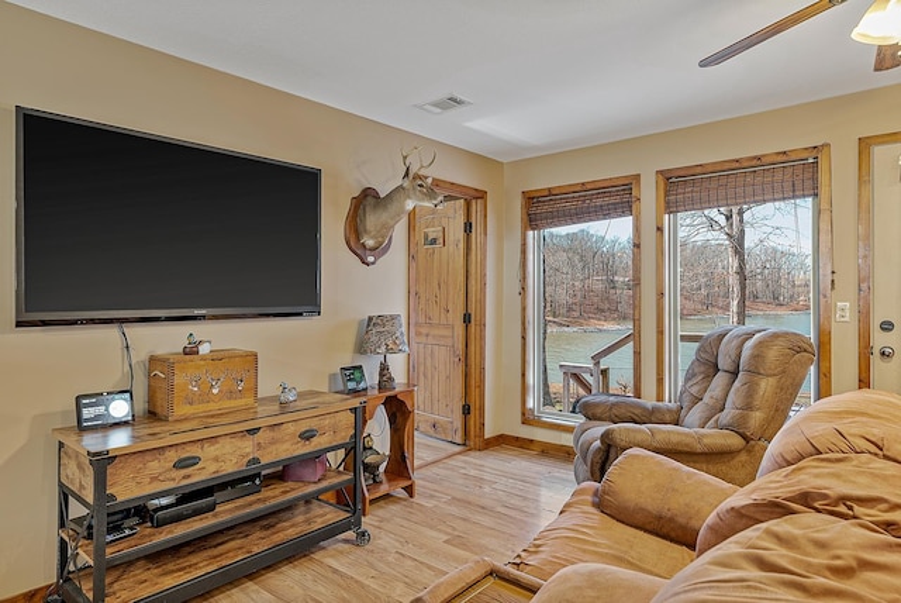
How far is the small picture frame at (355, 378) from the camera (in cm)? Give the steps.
Endpoints: (351, 365), (356, 392)
Real span ≈ 17.6 cm
Span in pixels = √((356 - 351)² + (392 - 365)²) = 27 px
Focal length ≈ 560 px
Distance = focal length × real span / span in pixels = 560 × 17.6 / 27 = 365.0 cm
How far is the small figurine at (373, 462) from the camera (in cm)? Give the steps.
Endpoints: (370, 434), (368, 484)
Real span ≈ 32.7 cm
Span in pixels = √((370 - 368)² + (484 - 434)²) = 50 px
Distance = focal length × real span / span in pixels = 560 × 32.7 / 50 = 366.2 cm
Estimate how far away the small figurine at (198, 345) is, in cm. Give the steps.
Endpoints: (182, 347), (212, 347)
Real span ≈ 14.6 cm
Span in pixels = 212 - 182 = 30 px
Distance = focal length × real span / span in pixels = 560 × 14.6 / 30 = 272.5 cm
